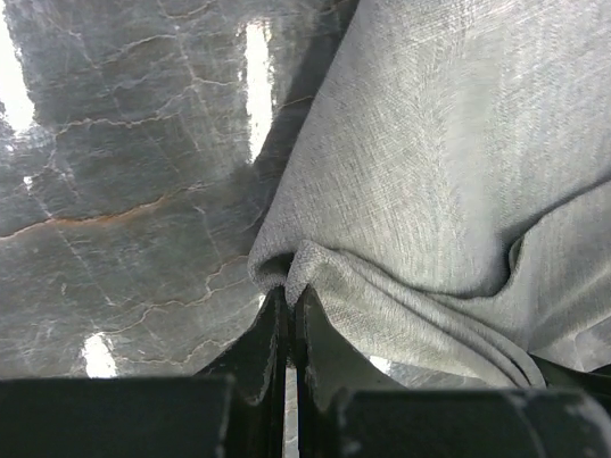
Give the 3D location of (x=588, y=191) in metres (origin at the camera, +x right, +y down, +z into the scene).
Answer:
(0.131, -0.017, 0.207)

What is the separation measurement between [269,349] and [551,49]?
152 millimetres

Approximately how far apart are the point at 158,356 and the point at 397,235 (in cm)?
10.1

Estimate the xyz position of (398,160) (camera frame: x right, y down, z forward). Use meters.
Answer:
(0.032, -0.023, 0.154)

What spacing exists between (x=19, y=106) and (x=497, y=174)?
16.7 centimetres

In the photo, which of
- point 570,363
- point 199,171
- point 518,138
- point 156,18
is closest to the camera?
point 156,18

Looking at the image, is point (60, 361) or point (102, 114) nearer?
point (102, 114)

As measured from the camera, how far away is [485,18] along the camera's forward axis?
0.479ft

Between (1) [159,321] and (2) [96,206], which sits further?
(1) [159,321]

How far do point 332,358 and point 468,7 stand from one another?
0.118 m

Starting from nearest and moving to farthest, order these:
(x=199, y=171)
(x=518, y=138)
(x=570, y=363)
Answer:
(x=199, y=171), (x=518, y=138), (x=570, y=363)

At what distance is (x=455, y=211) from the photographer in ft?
0.582

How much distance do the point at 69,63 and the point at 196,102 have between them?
3.3 centimetres

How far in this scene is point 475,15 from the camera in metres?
0.143

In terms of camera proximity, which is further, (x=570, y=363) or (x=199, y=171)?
(x=570, y=363)

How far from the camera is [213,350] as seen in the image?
0.175 meters

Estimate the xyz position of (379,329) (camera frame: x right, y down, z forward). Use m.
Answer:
(0.030, 0.040, 0.179)

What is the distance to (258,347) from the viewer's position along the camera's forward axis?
0.304 feet

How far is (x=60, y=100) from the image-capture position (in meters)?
0.116

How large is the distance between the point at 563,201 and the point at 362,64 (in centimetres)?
13.0

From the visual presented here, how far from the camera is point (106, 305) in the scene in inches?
5.83

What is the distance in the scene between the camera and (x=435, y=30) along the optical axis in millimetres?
139

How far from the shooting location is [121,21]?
11.3 cm
